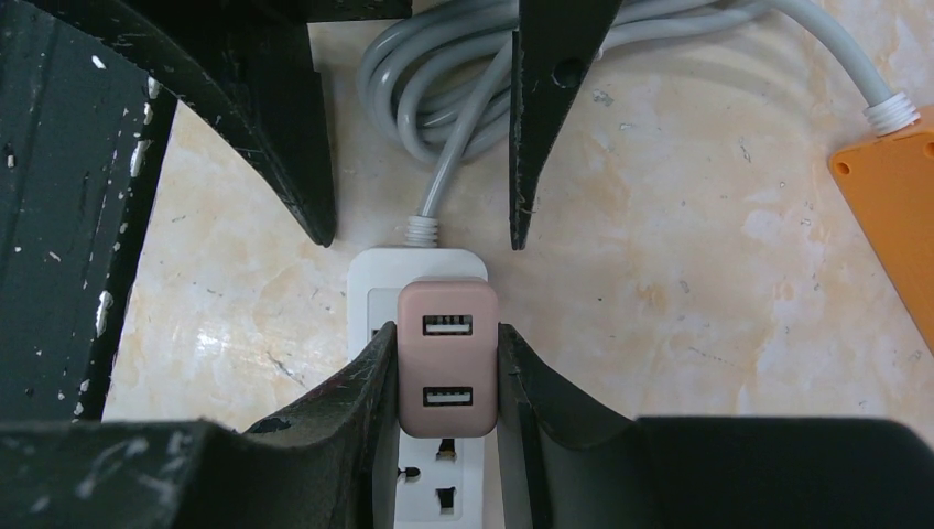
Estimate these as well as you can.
[request] gripper close to the white power strip: should it move right or left to back off? Format: JSON
[reply] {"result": "right"}
[request] Gripper fingertips to the plug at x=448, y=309, straight line: more than 6 cm? Format: JSON
[reply] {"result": false}
